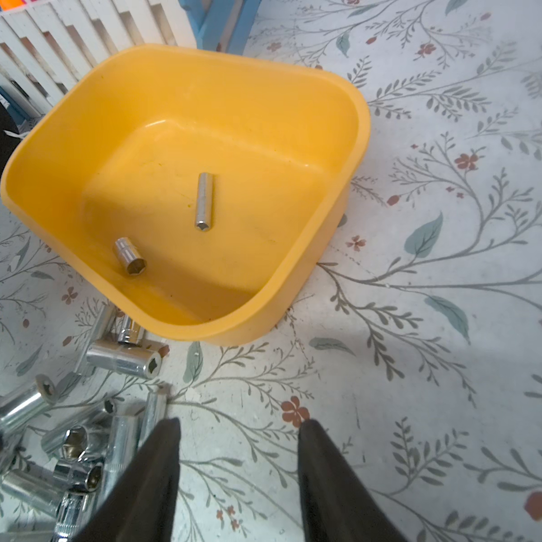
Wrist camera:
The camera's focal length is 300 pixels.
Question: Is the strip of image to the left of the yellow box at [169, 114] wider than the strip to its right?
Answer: No.

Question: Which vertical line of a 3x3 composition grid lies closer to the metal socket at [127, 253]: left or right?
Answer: Left.

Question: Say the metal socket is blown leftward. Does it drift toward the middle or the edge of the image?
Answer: The edge.

